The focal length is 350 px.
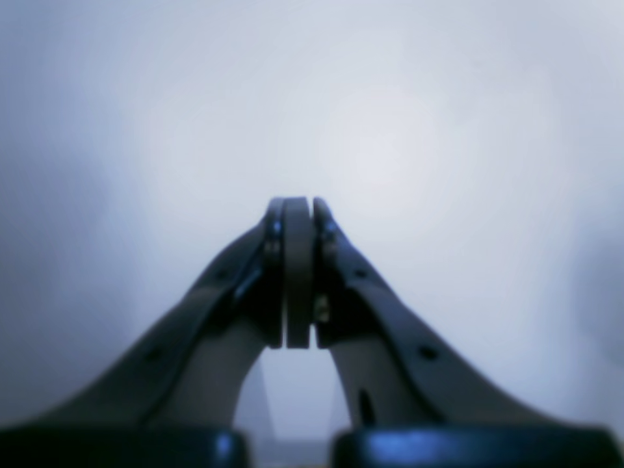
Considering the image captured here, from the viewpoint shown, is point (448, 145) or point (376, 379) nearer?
point (376, 379)

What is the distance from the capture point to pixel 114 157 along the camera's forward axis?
21.6 cm

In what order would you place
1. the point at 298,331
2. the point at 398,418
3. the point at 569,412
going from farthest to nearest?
the point at 569,412, the point at 298,331, the point at 398,418

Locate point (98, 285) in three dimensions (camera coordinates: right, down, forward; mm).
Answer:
(-131, 32, 210)

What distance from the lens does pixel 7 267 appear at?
8.24 inches

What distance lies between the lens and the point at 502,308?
0.21 metres

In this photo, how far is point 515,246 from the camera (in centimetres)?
21.1

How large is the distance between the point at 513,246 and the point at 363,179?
0.314ft

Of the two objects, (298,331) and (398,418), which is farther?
(298,331)

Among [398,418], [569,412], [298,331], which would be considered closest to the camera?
[398,418]

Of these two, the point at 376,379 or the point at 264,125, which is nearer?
the point at 376,379

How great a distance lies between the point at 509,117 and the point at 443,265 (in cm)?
9.8

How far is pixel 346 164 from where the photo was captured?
21.5 centimetres

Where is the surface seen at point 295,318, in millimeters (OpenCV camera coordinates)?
(-5, 23, 97)

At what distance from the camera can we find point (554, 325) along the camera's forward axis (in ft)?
0.68

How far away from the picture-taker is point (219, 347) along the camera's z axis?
7.4 cm

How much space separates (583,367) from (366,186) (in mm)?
160

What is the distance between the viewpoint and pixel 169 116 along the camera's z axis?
21.8 cm

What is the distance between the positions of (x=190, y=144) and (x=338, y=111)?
94 mm

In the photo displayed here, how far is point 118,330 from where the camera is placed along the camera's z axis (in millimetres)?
209

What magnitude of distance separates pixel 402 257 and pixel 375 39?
136mm

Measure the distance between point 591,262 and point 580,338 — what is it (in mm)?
44

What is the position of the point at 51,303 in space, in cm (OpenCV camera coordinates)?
(-16.1, 4.3, 20.9)
